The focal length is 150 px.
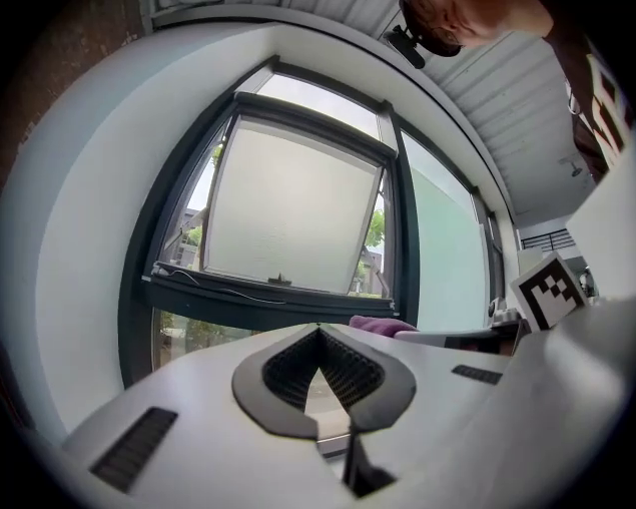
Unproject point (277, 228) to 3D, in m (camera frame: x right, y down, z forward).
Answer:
(-0.185, -0.118, 0.680)

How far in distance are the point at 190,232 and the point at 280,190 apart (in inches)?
16.65

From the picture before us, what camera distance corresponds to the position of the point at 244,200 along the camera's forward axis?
614mm

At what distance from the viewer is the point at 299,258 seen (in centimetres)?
73.4

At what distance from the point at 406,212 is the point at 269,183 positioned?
613mm

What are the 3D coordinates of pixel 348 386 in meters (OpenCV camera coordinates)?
(0.018, 0.079, 0.073)

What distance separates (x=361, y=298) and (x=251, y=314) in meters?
0.33

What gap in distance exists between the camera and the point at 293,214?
2.254 feet

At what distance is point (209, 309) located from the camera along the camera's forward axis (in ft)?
1.07

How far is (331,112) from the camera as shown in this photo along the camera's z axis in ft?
2.36

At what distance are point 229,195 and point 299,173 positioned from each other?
33.6 centimetres

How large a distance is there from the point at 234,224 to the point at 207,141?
0.35m

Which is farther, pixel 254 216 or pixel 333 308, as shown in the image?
pixel 254 216

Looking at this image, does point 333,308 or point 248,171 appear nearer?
point 333,308

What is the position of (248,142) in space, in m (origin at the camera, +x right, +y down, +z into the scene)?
(-0.317, -0.511, 0.562)

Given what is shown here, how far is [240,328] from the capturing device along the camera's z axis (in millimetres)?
349

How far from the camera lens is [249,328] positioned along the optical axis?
1.170 ft

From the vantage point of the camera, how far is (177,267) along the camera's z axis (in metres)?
0.31

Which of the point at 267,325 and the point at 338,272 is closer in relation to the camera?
the point at 267,325

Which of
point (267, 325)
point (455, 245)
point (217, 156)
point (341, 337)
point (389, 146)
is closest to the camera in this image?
point (341, 337)

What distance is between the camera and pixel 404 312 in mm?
495

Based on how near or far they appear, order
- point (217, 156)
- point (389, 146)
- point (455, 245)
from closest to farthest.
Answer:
point (217, 156)
point (389, 146)
point (455, 245)

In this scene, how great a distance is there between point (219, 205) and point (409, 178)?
0.90 meters
